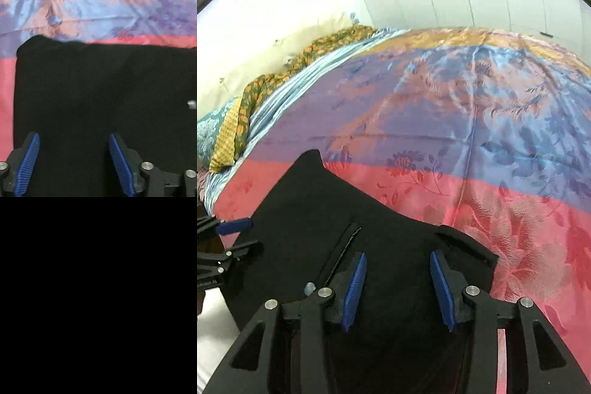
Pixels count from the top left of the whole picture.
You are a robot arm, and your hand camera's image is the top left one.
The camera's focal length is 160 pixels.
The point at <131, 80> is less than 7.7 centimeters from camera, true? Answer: No.
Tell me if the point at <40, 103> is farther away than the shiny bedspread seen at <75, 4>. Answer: No.
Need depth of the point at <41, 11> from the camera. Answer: 27.5 centimeters.
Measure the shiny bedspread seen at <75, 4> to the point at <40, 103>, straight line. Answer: 26.7 centimeters.
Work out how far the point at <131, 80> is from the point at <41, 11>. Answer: 24.9 centimeters.
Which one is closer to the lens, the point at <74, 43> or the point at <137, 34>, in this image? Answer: The point at <74, 43>.
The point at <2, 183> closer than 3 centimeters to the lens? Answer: No.
